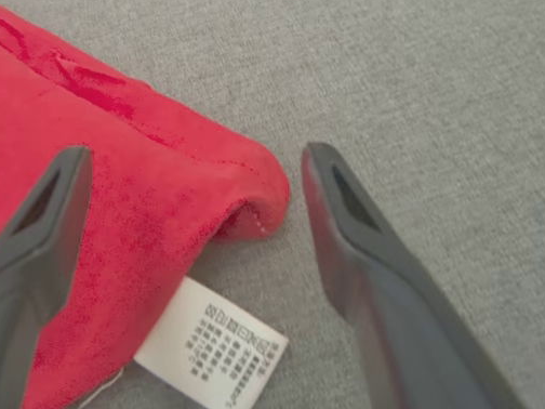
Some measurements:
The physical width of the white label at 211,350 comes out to 3.4 centimeters.
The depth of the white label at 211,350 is 13.7 centimeters.
